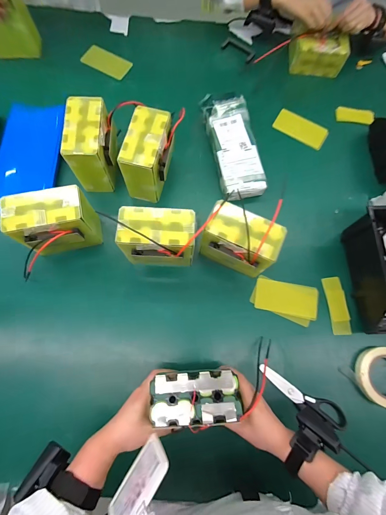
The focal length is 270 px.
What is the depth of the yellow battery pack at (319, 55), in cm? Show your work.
Opposite edges: (288, 55), (350, 55)
Real span ~ 17.1 cm
Span in the image = 350 - 288 = 62 px
Distance from the camera = focal length * real span / span in the image = 270 * 17.1 / 62 = 74.5 cm
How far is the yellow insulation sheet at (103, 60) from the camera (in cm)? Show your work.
Opposite edges: (85, 52), (127, 73)
Real span ~ 13.7 cm
Span in the image = sqrt((127 - 85)**2 + (73 - 52)**2) = 47 px
Distance from the camera = focal length * real span / span in the image = 270 * 13.7 / 47 = 78.7 cm
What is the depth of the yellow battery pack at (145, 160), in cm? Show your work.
Opposite edges: (156, 108), (135, 199)
Real span ~ 20.9 cm
Span in the image = sqrt((156 - 135)**2 + (199 - 108)**2) = 93 px
Distance from the camera = focal length * real span / span in the image = 270 * 20.9 / 93 = 60.7 cm
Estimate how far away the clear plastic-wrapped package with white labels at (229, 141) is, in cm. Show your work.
Opposite edges: (221, 97), (247, 198)
Real span ~ 26.4 cm
Span in the image = sqrt((247 - 221)**2 + (198 - 97)**2) = 104 px
Distance from the camera = focal length * real span / span in the image = 270 * 26.4 / 104 = 68.5 cm
